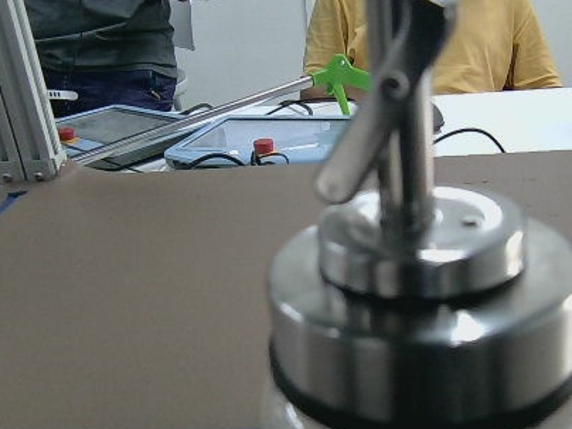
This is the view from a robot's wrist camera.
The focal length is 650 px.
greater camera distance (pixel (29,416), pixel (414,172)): Pixel (29,416)
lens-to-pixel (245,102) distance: 1115 millimetres
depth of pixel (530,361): 121 millimetres
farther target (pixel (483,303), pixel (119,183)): Pixel (119,183)
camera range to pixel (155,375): 366 millimetres
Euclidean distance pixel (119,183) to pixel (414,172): 582 millimetres
